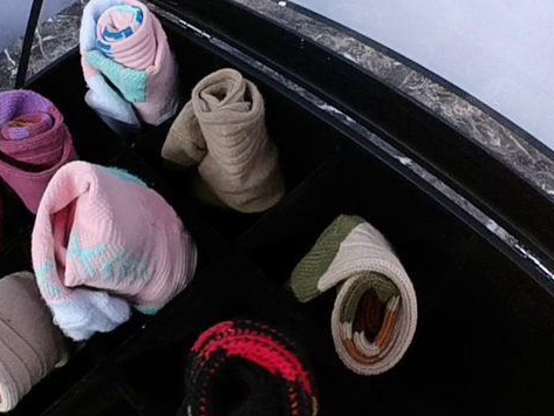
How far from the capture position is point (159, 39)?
21.8 cm

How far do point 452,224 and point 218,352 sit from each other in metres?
0.13

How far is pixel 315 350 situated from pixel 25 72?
233mm

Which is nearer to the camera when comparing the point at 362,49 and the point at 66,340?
the point at 66,340

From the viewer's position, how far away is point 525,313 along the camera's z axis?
160mm

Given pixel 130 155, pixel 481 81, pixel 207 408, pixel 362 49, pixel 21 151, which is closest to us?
pixel 207 408

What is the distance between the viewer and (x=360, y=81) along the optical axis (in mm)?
189

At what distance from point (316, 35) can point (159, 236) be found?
0.26m

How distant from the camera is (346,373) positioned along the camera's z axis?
0.547 ft

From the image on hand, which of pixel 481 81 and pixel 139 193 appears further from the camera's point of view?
pixel 481 81

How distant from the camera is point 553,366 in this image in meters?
0.15

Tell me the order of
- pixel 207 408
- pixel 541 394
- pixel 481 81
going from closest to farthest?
pixel 207 408, pixel 541 394, pixel 481 81

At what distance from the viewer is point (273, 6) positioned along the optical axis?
0.38 meters

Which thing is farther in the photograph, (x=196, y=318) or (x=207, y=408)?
(x=196, y=318)

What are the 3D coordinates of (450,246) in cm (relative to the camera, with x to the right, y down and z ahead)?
(8.2, 1.8, 17.7)

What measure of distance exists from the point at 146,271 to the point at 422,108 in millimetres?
144

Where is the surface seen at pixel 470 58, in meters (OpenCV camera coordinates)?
(0.164, -0.124, 0.295)

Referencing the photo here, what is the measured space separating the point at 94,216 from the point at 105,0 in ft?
0.49

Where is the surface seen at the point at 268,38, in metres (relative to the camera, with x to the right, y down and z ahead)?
(-0.004, -0.094, 0.210)

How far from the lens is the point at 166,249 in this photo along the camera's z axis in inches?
6.91

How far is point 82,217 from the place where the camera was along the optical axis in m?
0.13

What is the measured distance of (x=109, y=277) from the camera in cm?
14.2
